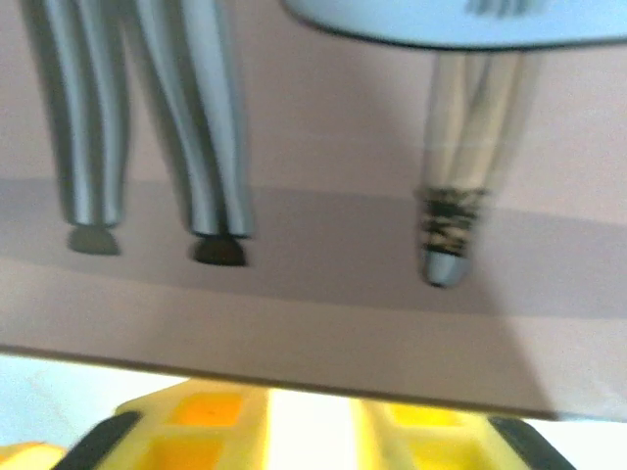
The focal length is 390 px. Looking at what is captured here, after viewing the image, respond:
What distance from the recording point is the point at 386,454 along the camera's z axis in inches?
2.13

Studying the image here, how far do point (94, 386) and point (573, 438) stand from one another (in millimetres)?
211

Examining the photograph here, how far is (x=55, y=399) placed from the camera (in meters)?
0.186

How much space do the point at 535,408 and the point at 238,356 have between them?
0.037 metres

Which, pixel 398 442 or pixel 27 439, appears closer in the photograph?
pixel 398 442

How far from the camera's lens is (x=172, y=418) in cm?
6.3

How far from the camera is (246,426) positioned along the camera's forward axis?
2.38 inches

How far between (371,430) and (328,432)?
0.124 m

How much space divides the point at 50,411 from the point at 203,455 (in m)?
0.180

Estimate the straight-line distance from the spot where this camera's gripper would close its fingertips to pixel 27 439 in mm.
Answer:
199

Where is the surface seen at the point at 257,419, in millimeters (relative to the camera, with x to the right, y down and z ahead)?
(-9, 30, 62)

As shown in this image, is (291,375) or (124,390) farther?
(124,390)

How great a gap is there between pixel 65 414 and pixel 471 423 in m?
0.205

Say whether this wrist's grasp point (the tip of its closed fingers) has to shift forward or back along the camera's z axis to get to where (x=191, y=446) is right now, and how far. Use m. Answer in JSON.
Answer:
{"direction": "back", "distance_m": 0.034}

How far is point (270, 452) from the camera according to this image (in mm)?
73

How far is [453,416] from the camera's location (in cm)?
6.4

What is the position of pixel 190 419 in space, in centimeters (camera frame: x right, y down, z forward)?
(-2.2, 3.3, 6.9)

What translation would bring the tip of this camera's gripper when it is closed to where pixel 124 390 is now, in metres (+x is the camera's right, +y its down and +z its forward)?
(-0.088, 0.038, 0.083)

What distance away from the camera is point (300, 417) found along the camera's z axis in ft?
0.559

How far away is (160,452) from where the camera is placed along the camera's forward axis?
0.059 meters

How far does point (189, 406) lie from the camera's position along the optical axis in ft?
0.229

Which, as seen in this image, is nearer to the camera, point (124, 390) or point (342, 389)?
point (342, 389)

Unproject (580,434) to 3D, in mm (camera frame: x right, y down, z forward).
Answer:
(110, 81, 156)

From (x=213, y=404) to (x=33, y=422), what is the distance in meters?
0.185
